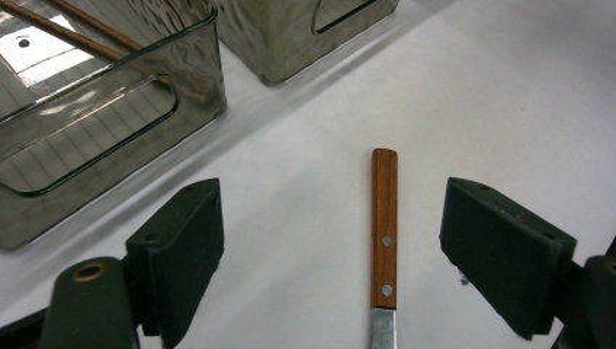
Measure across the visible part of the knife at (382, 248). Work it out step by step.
Physical size ≈ 1.3 cm
Edge pixels: (372, 248), (396, 248)
Apparent size = 396 - 372 = 24 px
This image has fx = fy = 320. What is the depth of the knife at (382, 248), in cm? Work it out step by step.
Distance from the camera = focal length × physical size / apparent size = 320 × 1.3 / 24 = 17.3 cm
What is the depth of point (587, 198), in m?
0.225
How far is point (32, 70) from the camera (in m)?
0.209
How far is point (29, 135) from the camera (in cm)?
12.3
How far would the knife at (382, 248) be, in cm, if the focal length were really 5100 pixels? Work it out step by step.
Distance from the camera = focal length × physical size / apparent size = 5100 × 1.3 / 24 = 276.2 cm
